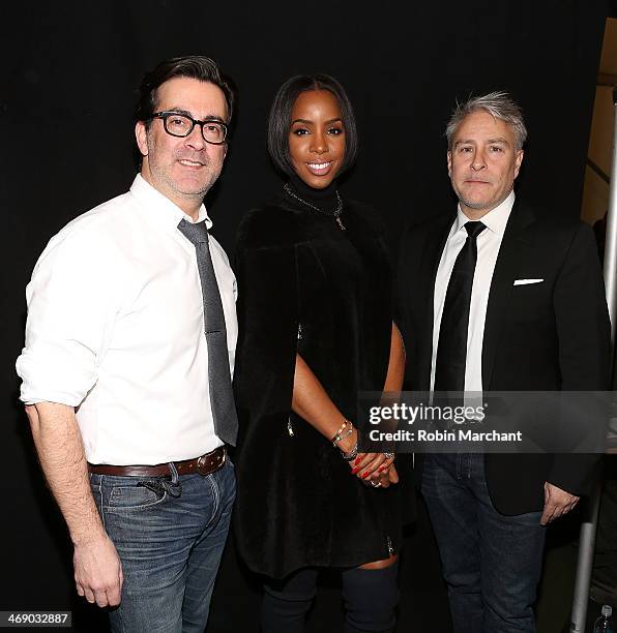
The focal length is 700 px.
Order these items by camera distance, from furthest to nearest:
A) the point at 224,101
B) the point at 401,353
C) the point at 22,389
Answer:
1. the point at 401,353
2. the point at 224,101
3. the point at 22,389

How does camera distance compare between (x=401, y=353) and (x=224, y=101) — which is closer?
(x=224, y=101)

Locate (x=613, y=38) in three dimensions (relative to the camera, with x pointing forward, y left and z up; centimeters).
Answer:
(374, -162, 148)

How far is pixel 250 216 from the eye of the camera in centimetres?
195

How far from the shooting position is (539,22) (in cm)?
245

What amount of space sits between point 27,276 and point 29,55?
2.19 ft

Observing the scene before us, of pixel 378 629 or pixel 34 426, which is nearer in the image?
pixel 34 426

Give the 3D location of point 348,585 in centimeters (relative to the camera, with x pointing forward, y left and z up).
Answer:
(202, -11, -78)

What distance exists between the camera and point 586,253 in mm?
1919

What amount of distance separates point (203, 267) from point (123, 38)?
0.89 meters

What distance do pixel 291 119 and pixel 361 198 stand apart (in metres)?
0.59

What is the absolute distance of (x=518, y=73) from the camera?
97.3 inches

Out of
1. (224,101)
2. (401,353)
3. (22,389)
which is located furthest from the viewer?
(401,353)

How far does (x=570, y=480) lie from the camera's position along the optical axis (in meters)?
1.95

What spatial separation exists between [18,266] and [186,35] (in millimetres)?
895

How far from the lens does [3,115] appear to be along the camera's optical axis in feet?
6.97

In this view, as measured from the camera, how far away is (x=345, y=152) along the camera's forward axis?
1968mm

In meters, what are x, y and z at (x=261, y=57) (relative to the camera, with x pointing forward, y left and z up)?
(2.27, 0.15, 0.84)

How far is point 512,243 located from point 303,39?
3.18 ft

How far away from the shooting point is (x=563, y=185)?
8.38 ft

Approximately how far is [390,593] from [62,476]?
1.03m

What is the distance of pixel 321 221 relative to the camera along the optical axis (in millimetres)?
1938
